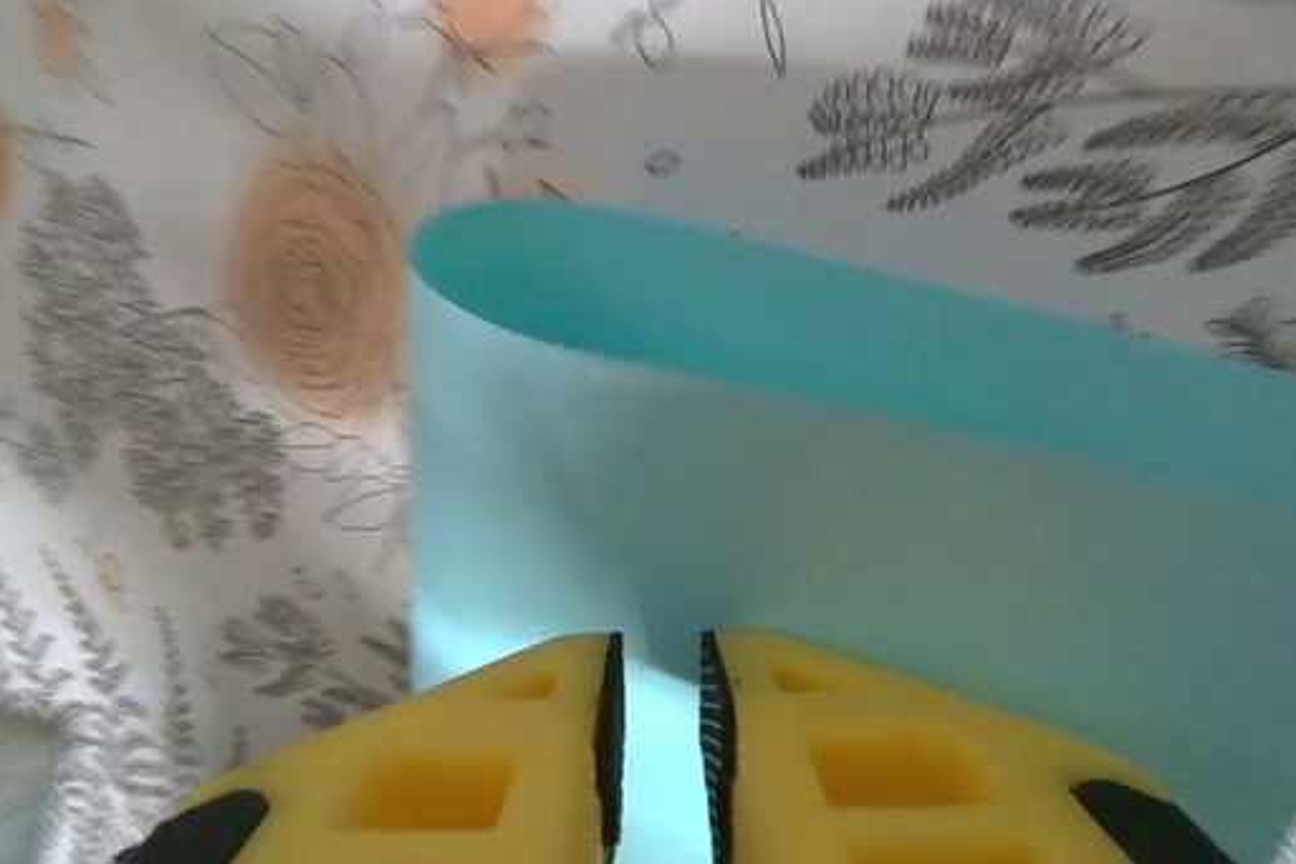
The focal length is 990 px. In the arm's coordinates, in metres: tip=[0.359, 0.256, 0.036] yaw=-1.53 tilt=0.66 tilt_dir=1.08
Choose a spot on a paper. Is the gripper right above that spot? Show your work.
Paper: pixel (685, 428)
Where the gripper would land: (664, 675)
Error right in the picture ≈ 0.005 m
Error up in the picture ≈ 0.025 m
Picture right, in the arm's axes = (cos(yaw), sin(yaw)) = (cos(-1.53), sin(-1.53)) = (0.041, -0.999)
Picture up, in the arm's axes = (-sin(yaw), cos(yaw)) = (0.999, 0.041)
Move = error right * picture right + error up * picture up = 0.005 * (0.041, -0.999) + 0.025 * (0.999, 0.041) = (0.025, -0.004) m
Target = tip + move = (0.359, 0.256) + (0.025, -0.004) = (0.384, 0.252) m
Distance to move = sqrt(0.025^2 + (-0.004)^2) = 0.025 m
Lined up (within 0.02 m)? 0.025 >= 0.02, so no
